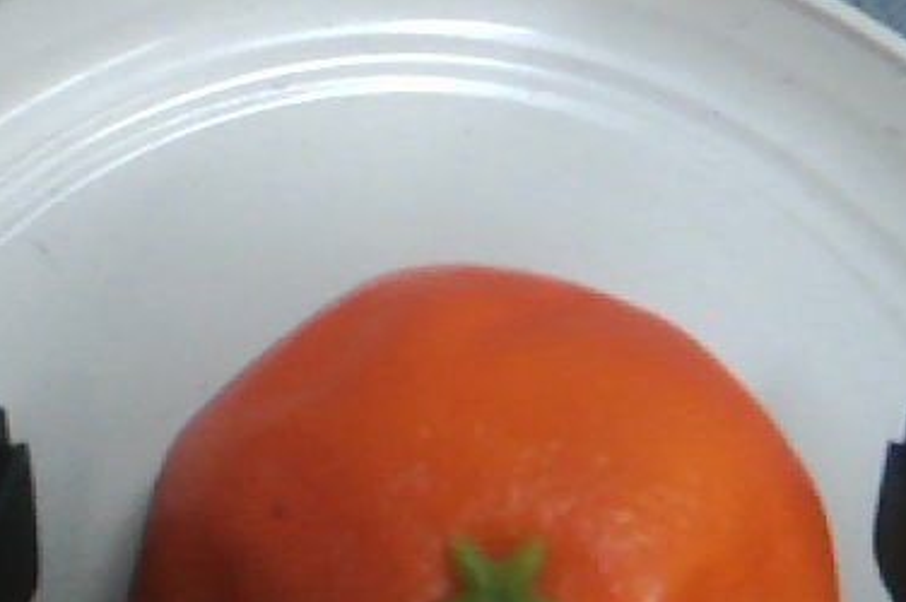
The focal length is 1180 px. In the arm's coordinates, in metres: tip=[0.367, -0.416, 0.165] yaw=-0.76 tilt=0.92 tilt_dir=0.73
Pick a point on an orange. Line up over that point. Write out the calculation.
Orange: pixel (485, 579)
Spot straight below the gripper: (452, 553)
Gap right in the picture ≈ 0.000 m
Gap up in the picture ≈ -0.007 m
Picture right, in the arm's axes = (cos(yaw), sin(yaw)) = (cos(-0.76), sin(-0.76)) = (0.725, -0.689)
Picture up, in the arm's axes = (-sin(yaw), cos(yaw)) = (0.689, 0.725)
Move = gap right * picture right + gap up * picture up = 0.000 * (0.725, -0.689) + (-0.007) * (0.689, 0.725) = (-0.005, -0.005) m
Goal = tip + move = (0.367, -0.416) + (-0.005, -0.005) = (0.362, -0.421) m
Distance to move = sqrt((-0.005)^2 + (-0.005)^2) = 0.007 m
Already lined up (within 0.02 m)? 0.007 < 0.02, so yes
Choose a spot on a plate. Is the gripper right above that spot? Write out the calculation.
Plate: pixel (73, 191)
Spot straight below the gripper: (452, 553)
Gap right in the picture ≈ -0.049 m
Gap up in the picture ≈ 0.056 m
Picture right, in the arm's axes = (cos(yaw), sin(yaw)) = (cos(-0.76), sin(-0.76)) = (0.725, -0.689)
Picture up, in the arm's axes = (-sin(yaw), cos(yaw)) = (0.689, 0.725)
Move = gap right * picture right + gap up * picture up = -0.049 * (0.725, -0.689) + 0.056 * (0.689, 0.725) = (0.003, 0.074) m
Goal = tip + move = (0.367, -0.416) + (0.003, 0.074) = (0.370, -0.342) m
Distance to move = sqrt(0.003^2 + 0.074^2) = 0.074 m
Lined up (within 0.02 m)? 0.074 >= 0.02, so no
